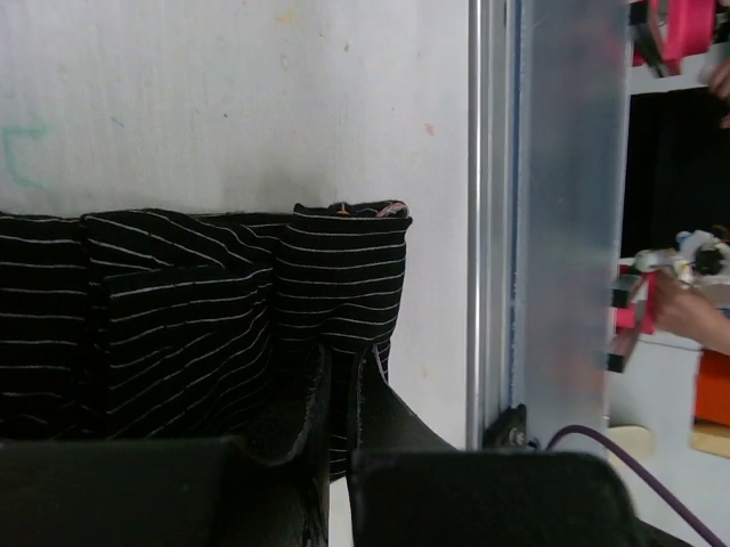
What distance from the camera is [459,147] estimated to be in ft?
0.849

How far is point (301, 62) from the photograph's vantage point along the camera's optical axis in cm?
15.5

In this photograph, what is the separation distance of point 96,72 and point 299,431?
95 mm

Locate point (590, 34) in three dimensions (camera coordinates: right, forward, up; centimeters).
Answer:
(23.1, 46.6, 25.7)

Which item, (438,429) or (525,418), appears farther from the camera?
(525,418)

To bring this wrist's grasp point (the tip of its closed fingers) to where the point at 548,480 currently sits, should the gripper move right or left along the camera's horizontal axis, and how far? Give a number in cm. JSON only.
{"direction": "right", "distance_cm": 2.1}

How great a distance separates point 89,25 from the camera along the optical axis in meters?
0.101

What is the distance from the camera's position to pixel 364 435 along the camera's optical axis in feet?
0.238

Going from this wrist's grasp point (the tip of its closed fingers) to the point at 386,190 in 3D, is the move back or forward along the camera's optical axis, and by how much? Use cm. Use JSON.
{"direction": "forward", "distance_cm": 5.5}

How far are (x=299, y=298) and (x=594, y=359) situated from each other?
24.18 inches

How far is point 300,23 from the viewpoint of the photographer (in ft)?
0.504

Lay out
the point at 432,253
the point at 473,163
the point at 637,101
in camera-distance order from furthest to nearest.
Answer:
the point at 637,101, the point at 473,163, the point at 432,253

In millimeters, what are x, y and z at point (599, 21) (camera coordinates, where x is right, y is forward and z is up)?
(256, 496, 289)

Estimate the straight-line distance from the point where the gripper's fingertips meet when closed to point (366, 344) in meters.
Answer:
0.011

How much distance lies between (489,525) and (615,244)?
0.767 meters

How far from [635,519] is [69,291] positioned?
10.8 centimetres

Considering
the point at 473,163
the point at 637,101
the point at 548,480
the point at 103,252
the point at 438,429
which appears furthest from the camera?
the point at 637,101

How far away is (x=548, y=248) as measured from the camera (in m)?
0.402

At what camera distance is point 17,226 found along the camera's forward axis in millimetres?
89

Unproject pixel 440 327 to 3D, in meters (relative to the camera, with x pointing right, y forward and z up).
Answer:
(0.039, 0.257, -0.029)

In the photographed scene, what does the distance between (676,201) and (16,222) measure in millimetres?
1043

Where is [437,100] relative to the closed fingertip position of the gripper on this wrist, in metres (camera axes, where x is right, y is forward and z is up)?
(0.043, 0.086, 0.118)

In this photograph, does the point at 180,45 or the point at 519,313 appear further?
the point at 519,313

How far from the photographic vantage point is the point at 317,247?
0.132 m

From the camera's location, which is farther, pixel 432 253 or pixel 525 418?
pixel 525 418

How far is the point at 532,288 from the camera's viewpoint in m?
0.372

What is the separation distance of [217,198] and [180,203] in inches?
0.48
